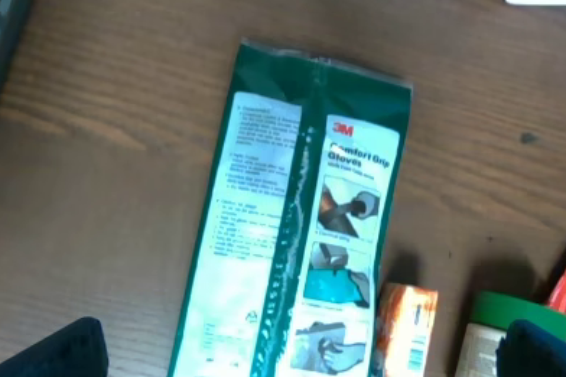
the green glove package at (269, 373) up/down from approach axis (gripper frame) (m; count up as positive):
-0.180
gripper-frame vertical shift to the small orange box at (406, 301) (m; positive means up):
-0.145
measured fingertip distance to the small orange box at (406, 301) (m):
0.245
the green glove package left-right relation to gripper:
left
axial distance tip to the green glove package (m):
0.152
